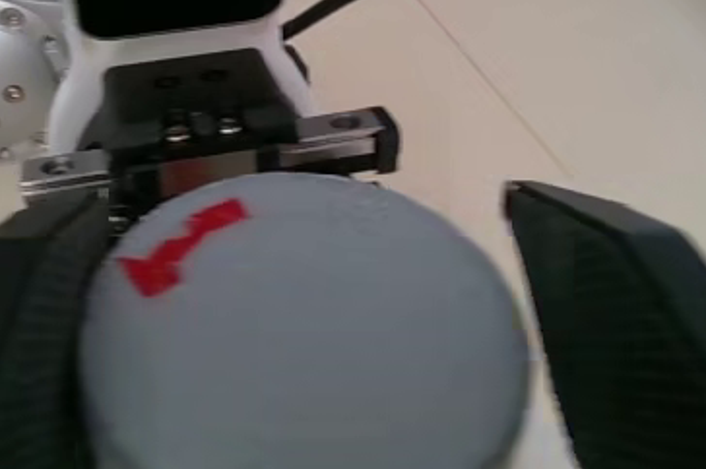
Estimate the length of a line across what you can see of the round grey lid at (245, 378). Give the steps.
Real size: about 4.4 cm
Edge pixels: (84, 378), (526, 378)
Apparent size = 526 - 84 = 442 px
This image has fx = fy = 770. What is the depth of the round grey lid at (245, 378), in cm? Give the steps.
Distance from the camera = focal length * real size / apparent size = 770 * 4.4 / 442 = 7.7 cm
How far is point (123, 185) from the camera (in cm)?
13.8
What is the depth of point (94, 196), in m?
0.096
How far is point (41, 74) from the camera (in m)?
0.215
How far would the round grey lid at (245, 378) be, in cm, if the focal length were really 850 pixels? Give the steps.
Distance from the camera = focal length * real size / apparent size = 850 * 4.4 / 442 = 8.5 cm
